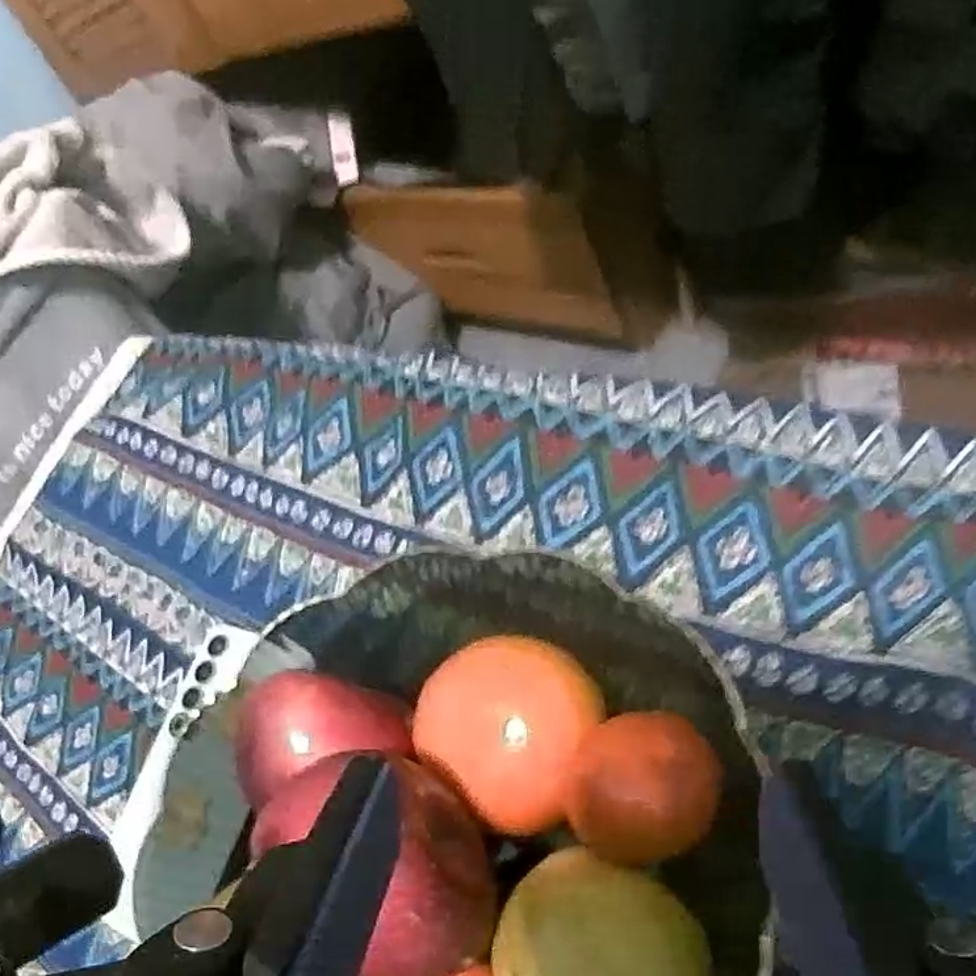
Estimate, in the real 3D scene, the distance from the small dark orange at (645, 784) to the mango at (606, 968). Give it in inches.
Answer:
Best guess: 2.2 in.
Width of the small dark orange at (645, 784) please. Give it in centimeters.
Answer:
4.4 cm wide.
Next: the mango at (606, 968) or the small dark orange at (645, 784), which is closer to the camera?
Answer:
The mango is closer.
